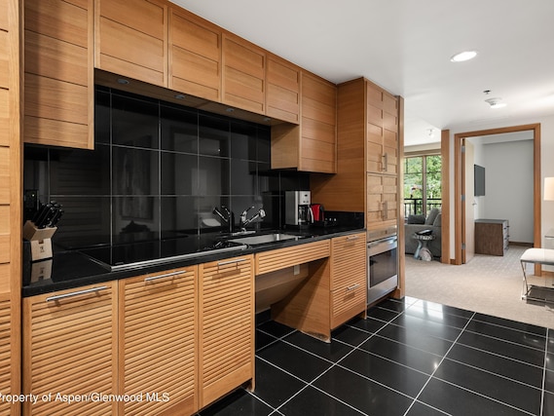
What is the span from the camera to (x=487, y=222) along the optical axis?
6322mm

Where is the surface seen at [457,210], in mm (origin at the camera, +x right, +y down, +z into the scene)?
(3102, 51, 5311)

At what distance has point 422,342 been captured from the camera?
8.22ft

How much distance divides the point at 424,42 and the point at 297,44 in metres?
0.96

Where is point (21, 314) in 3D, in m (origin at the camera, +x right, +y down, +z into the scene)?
(-0.90, 0.38, 1.03)

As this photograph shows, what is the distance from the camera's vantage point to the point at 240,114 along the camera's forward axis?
7.88ft

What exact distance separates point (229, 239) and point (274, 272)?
1.40 ft

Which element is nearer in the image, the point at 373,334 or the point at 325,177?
the point at 373,334

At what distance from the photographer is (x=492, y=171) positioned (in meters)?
7.48

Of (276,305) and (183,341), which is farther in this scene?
(276,305)

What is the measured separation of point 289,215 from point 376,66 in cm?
156

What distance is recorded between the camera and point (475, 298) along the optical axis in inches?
142

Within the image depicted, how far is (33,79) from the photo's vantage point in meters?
1.30

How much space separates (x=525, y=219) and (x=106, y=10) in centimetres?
880

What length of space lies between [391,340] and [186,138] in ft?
7.62

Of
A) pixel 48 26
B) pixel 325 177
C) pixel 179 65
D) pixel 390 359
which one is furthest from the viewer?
pixel 325 177

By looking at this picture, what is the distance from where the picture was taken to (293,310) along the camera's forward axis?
9.04 ft

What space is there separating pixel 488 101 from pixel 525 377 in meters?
3.18

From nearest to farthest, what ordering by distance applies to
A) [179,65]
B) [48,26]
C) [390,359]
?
[48,26], [179,65], [390,359]

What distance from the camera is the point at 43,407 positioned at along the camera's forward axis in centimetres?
108

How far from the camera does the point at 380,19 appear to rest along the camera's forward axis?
2.00 m

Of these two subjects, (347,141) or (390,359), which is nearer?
(390,359)

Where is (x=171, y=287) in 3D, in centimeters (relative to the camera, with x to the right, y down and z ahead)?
(-51, 39, 144)
